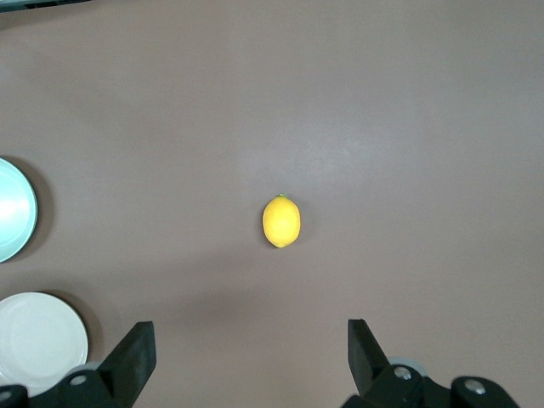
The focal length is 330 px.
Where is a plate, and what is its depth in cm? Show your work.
Position in the image: (18, 197)
Edge pixels: (18, 169), (18, 252)
Size in pixels = 252 - 169 = 83 px
Real size ≈ 15.0 cm
Distance = focal length * real size / size in pixels = 330 * 15.0 / 83 = 59.6 cm
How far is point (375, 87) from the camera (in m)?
0.596
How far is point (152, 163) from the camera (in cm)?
60.2
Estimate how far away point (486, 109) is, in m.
0.598
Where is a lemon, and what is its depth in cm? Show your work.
Position in the image: (282, 214)
Edge pixels: (281, 195), (281, 246)
Size in pixels = 246 - 195 = 51 px
Real size ≈ 9.0 cm
Distance = focal length * real size / size in pixels = 330 * 9.0 / 51 = 58.2 cm
